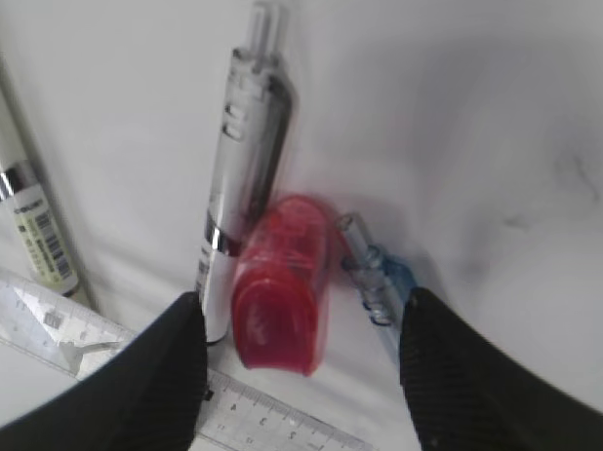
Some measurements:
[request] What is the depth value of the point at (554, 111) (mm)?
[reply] 105
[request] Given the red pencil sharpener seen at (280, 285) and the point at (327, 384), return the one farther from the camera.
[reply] point at (327, 384)
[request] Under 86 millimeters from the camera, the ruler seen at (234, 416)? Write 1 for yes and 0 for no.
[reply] 0
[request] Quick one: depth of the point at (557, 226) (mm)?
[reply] 117
